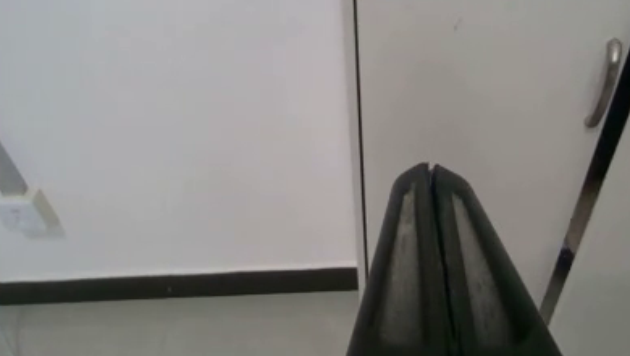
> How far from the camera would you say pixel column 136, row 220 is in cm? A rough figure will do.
105cm or so.
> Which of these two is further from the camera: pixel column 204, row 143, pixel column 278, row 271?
It's pixel column 278, row 271.
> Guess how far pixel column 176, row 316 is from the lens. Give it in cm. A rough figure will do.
Maybe 117cm.
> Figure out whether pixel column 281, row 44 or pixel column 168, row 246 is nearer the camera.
Looks like pixel column 281, row 44.
